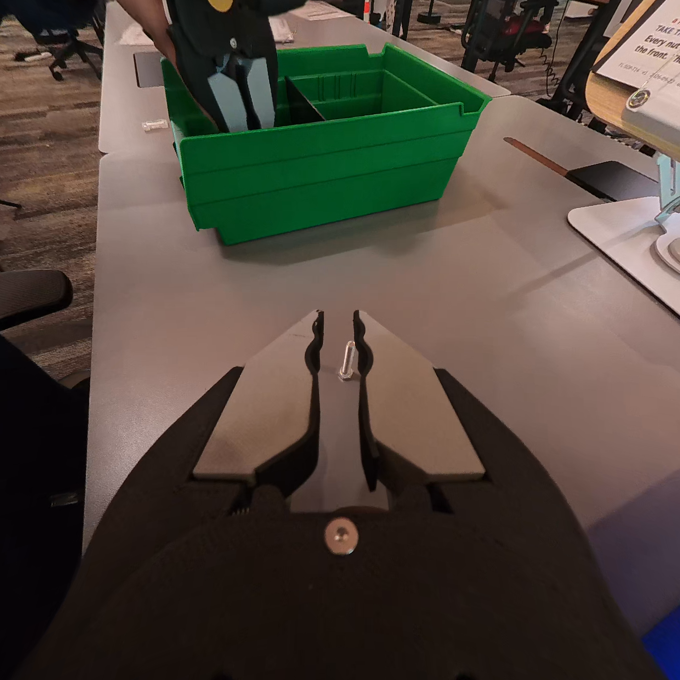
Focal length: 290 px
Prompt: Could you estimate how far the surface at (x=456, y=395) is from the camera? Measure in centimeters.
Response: approx. 8.5 cm

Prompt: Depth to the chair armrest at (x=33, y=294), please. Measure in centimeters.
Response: approx. 33.8 cm

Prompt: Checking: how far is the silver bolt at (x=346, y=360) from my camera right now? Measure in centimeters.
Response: approx. 21.6 cm

